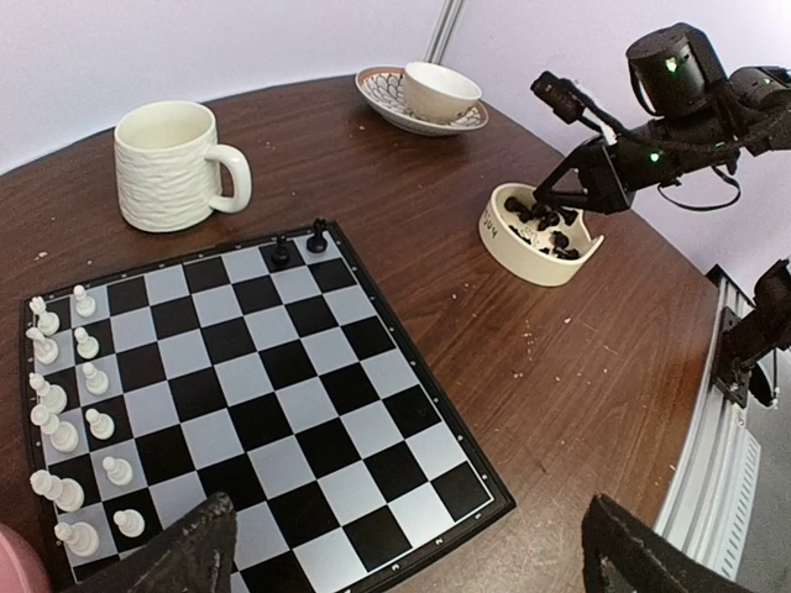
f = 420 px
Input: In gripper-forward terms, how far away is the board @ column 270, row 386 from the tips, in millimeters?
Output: ~149 millimeters
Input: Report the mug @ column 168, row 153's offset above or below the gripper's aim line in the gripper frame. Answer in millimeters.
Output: up: 85 millimeters
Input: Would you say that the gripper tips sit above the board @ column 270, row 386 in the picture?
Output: no
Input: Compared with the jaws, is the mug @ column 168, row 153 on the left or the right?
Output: left
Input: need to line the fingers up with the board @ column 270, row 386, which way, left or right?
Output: left
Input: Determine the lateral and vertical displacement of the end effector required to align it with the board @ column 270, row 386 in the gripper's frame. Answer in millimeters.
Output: left: 91 millimeters / down: 64 millimeters
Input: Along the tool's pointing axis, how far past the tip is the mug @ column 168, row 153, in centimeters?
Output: ~22.8 centimeters
